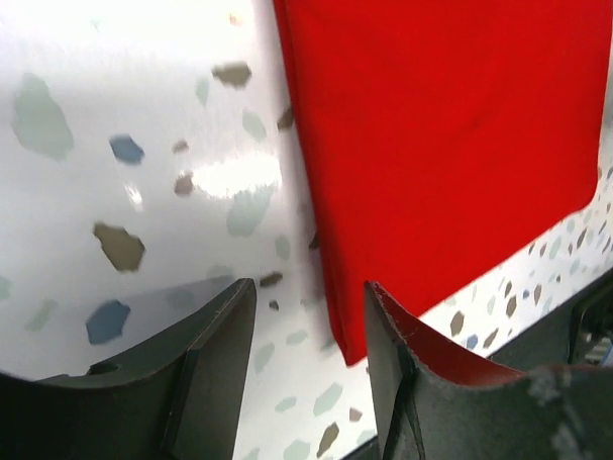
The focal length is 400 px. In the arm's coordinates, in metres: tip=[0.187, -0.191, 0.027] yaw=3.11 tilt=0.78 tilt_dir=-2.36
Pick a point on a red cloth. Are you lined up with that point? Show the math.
Red cloth: pixel (447, 94)
Where the gripper would land, going straight down: (282, 268)
Error right in the picture ~ 0.085 m
Error up in the picture ~ 0.070 m
Picture right, in the arm's axes = (cos(yaw), sin(yaw)) = (cos(3.11), sin(3.11)) = (-1.000, 0.032)
Picture up, in the arm's axes = (-sin(yaw), cos(yaw)) = (-0.032, -1.000)
Move = error right * picture right + error up * picture up = 0.085 * (-1.000, 0.032) + 0.070 * (-0.032, -1.000) = (-0.087, -0.067) m
Target = tip + move = (0.187, -0.191) + (-0.087, -0.067) = (0.100, -0.258) m
Distance to move = sqrt((-0.087)**2 + (-0.067)**2) = 0.110 m
Lined up (within 0.02 m)? 0.110 >= 0.02, so no
